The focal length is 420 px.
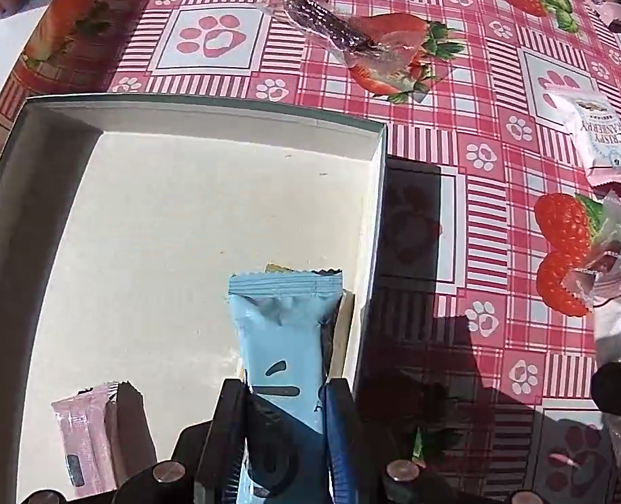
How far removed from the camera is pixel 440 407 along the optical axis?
192 millimetres

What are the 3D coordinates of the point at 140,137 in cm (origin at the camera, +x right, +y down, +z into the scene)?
(-10.0, -7.0, 22.9)

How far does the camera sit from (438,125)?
23.8 cm

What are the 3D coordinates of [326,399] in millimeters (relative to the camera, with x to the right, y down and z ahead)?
(5, 41, 111)

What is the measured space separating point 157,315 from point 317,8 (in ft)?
0.719

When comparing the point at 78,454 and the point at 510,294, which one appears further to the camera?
the point at 510,294

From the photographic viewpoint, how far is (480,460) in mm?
184

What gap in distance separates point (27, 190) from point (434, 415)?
262mm

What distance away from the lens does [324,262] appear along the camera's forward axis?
0.210 meters

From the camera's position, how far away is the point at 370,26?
0.262 m

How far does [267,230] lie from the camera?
0.214 metres

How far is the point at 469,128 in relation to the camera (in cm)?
23.6

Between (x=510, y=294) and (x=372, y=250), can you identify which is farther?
(x=510, y=294)

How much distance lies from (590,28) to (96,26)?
1.375 feet

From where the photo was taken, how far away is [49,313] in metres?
0.196

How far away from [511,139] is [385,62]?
0.094 metres

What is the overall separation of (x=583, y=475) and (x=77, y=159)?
35.9 cm

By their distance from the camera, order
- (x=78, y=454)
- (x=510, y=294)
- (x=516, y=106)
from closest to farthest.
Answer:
(x=78, y=454) < (x=510, y=294) < (x=516, y=106)

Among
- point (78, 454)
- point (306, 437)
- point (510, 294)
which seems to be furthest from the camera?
point (510, 294)

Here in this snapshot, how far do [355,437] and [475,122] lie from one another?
0.214 metres

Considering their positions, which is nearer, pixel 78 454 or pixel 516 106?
pixel 78 454

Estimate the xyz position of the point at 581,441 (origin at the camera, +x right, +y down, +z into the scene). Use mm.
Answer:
(160, 105, 187)

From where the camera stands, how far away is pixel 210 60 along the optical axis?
0.819 feet
